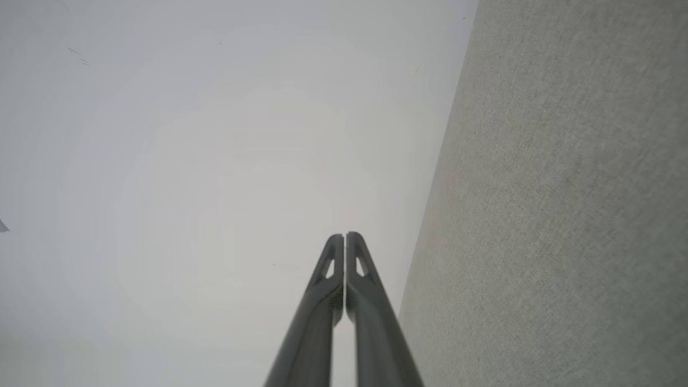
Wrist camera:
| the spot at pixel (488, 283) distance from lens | 24 cm |
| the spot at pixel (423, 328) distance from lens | 43 cm |
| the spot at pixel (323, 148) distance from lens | 60 cm |
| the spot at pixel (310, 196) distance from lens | 65 cm |
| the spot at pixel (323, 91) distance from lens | 54 cm |
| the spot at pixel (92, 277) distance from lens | 76 cm |
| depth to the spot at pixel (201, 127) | 56 cm |
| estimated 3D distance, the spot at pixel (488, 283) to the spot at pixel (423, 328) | 23 cm |
